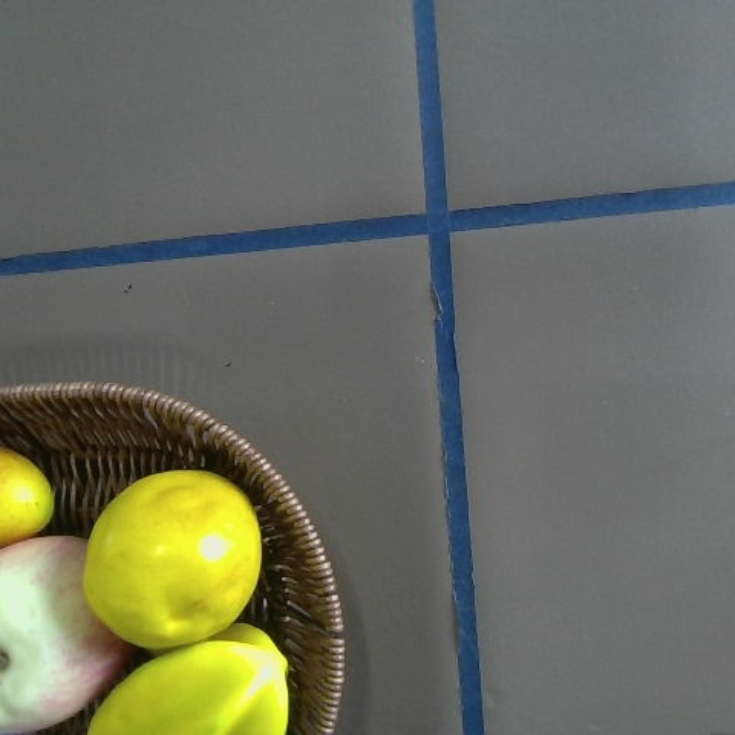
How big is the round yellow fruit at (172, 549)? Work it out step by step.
Physical span ≈ 7.1 cm
Opposite edges: (172, 470), (172, 645)
Span in the image = 645 - 470 = 175 px
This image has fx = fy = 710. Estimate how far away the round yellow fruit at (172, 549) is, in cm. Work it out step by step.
Depth = focal length · physical span / span in the image = 710 · 7.1 / 175 = 28.8 cm
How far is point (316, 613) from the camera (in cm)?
31.3
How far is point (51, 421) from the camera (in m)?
0.335
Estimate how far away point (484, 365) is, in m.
0.336
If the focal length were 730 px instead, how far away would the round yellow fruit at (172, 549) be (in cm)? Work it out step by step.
Depth = focal length · physical span / span in the image = 730 · 7.1 / 175 = 29.6 cm
